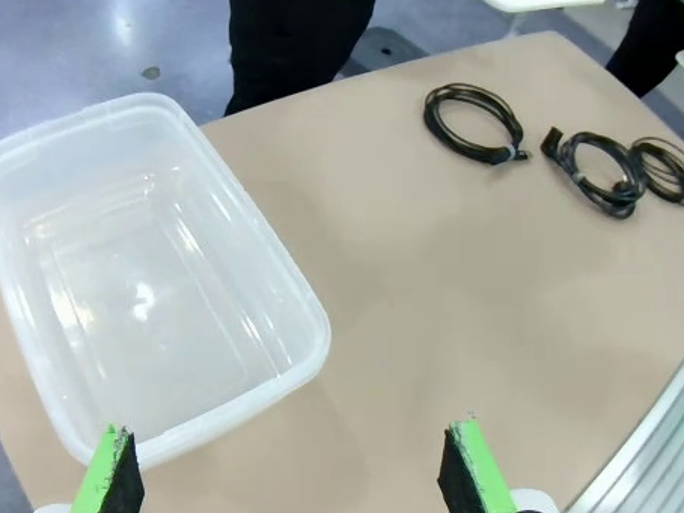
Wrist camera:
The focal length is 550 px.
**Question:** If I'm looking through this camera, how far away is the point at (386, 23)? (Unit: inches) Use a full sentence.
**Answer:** The depth of the point at (386, 23) is 98.1 in.

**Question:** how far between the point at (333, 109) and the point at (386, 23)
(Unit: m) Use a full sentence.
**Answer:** Measured in 3D, the distance from the point at (333, 109) to the point at (386, 23) is 2.008 m.

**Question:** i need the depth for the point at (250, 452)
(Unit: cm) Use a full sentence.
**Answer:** The point at (250, 452) is at a depth of 44.3 cm.

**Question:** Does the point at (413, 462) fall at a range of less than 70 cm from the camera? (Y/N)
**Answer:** Y

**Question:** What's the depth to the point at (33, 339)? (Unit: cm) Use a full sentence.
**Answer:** The z-distance from the camera to the point at (33, 339) is 34.3 cm.

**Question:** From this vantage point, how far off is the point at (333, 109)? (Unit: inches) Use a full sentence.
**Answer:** From the lens, the point at (333, 109) is about 28.6 in away.

